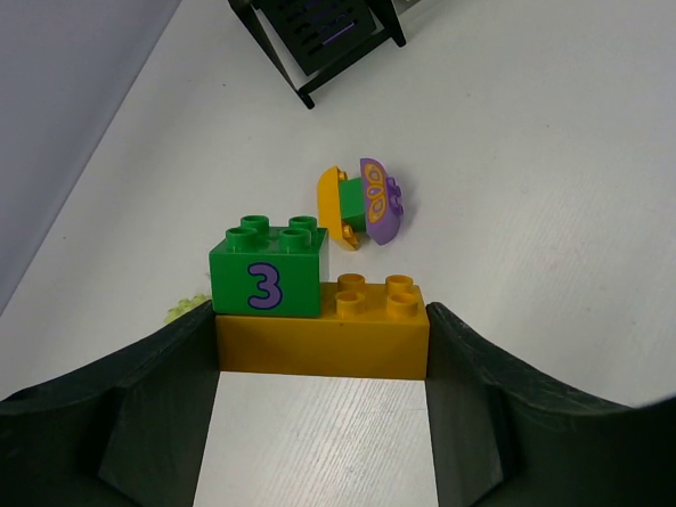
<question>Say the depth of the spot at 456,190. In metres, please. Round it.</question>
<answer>0.35 metres.</answer>
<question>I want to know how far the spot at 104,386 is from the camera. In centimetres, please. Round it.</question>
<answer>8 centimetres.</answer>
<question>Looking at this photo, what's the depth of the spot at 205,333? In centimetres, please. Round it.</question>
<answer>12 centimetres.</answer>
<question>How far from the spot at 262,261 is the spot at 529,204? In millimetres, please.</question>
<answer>256 millimetres.</answer>
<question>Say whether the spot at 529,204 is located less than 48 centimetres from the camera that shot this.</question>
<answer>Yes.</answer>
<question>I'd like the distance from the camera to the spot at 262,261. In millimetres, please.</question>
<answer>123 millimetres.</answer>
